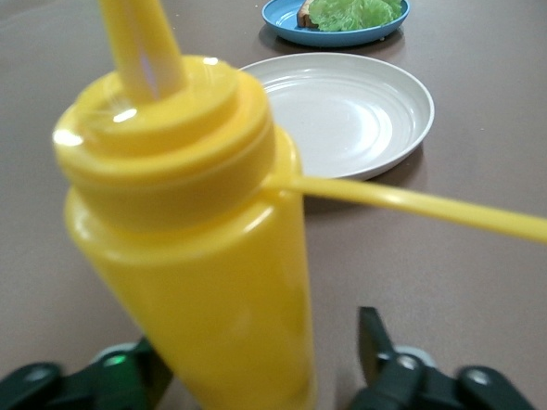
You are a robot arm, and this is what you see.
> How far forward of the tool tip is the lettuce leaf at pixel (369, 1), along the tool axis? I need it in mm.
around 315 mm
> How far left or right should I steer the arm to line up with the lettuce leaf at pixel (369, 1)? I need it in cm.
10.2 cm right
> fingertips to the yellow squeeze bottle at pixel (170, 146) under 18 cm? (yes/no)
yes
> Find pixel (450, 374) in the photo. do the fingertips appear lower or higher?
higher
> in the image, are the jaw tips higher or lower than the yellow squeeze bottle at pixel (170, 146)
lower
